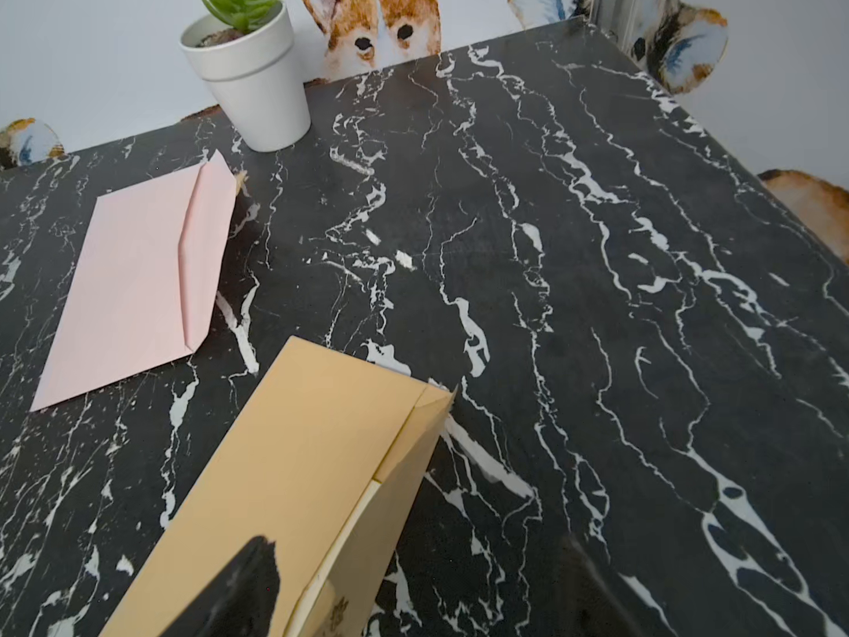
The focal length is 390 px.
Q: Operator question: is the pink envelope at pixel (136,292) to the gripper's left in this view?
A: Yes
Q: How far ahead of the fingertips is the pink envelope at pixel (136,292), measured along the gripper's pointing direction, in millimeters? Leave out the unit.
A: 209
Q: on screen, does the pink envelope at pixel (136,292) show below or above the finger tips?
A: Above
